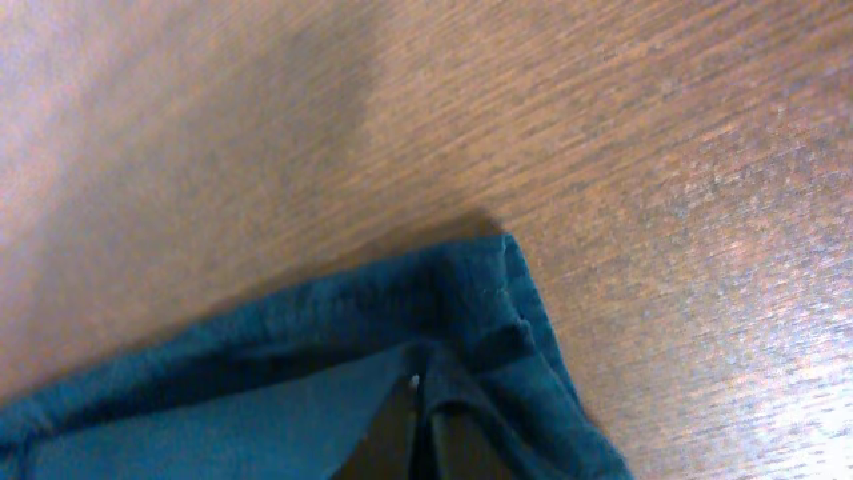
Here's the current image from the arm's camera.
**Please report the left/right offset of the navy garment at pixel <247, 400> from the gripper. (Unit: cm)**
6.8 centimeters left

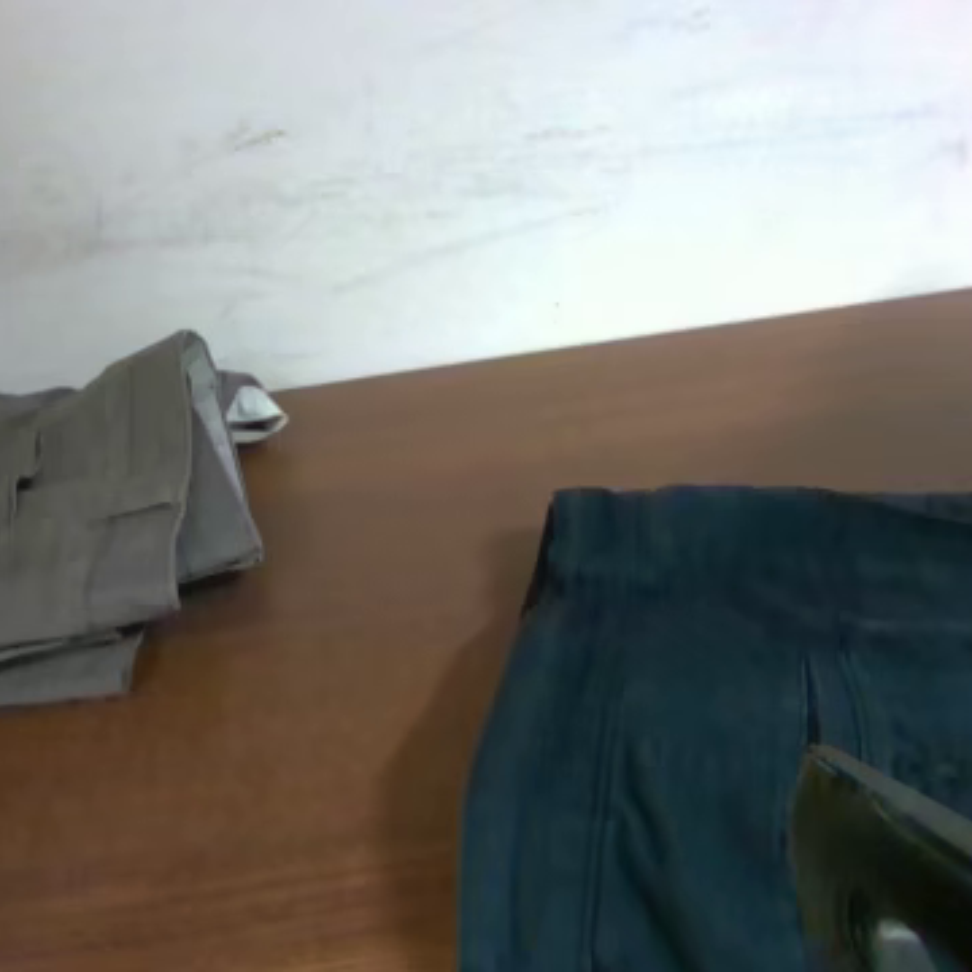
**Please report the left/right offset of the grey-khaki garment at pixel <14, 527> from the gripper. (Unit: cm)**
17.3 centimeters left

